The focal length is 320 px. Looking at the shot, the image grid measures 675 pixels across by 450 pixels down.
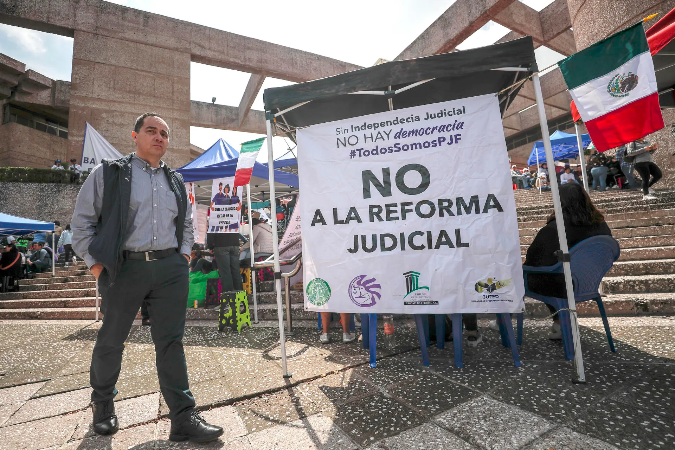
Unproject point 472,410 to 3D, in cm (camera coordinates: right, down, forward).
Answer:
(88, 121, 207)

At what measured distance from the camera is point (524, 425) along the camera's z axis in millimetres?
1875

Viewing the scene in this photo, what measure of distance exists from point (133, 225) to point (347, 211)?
1.67 meters

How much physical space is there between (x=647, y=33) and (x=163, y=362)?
5709 millimetres

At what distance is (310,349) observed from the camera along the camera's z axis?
361cm

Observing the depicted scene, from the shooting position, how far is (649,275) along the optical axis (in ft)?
14.3

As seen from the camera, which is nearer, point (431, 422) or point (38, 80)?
point (431, 422)

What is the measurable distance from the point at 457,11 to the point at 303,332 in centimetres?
1577

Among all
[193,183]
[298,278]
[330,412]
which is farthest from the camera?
[193,183]

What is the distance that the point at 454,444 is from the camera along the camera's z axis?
1.75m

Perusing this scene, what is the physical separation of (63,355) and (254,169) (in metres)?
3.78

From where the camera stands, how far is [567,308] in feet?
8.63

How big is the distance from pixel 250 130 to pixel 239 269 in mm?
20895

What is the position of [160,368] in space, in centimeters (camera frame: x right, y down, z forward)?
(-114, 92, 204)

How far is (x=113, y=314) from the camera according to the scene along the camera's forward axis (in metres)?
2.02

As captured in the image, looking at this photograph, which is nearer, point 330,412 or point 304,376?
point 330,412

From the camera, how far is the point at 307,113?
3.46m

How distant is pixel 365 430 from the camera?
195 centimetres

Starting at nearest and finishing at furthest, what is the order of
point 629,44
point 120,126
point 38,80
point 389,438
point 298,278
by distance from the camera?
1. point 389,438
2. point 629,44
3. point 298,278
4. point 120,126
5. point 38,80

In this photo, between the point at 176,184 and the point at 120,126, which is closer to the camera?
the point at 176,184

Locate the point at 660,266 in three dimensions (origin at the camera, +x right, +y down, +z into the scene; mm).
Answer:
(4414, 569, 4340)

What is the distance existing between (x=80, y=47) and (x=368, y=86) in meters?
20.1

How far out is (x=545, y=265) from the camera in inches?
116
